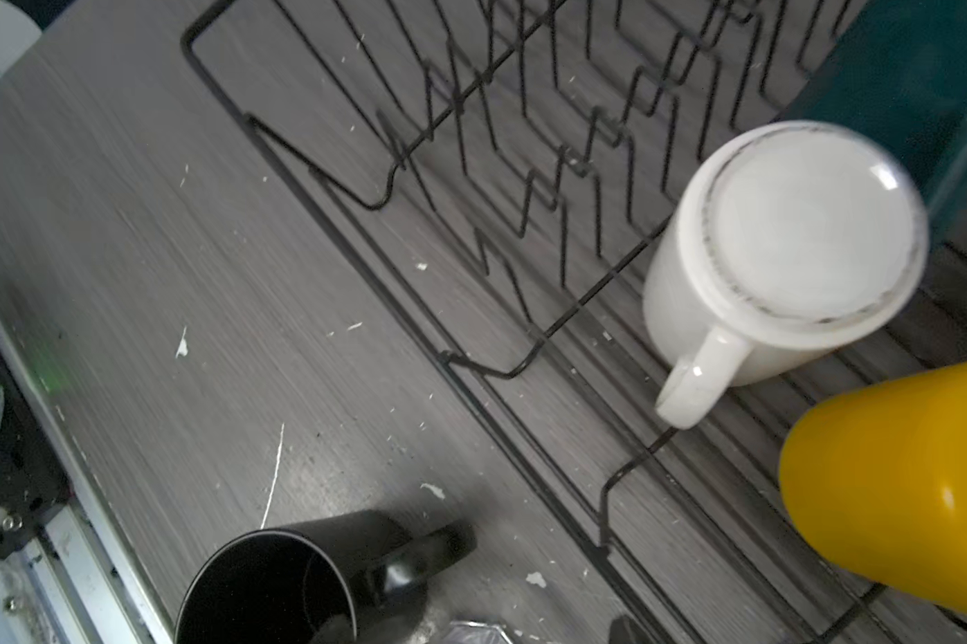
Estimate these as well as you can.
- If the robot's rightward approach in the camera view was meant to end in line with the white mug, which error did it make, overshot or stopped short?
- stopped short
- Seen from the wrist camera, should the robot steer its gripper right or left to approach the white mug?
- right
